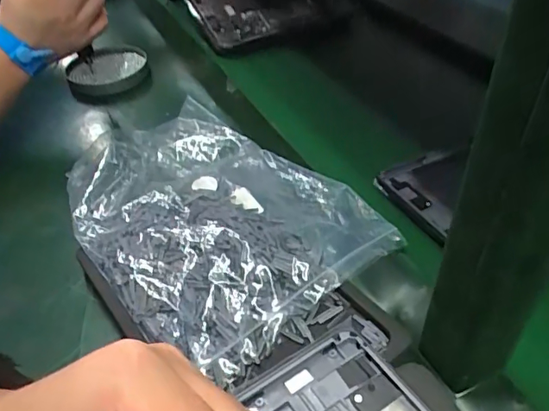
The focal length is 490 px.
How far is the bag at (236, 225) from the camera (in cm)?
44.5
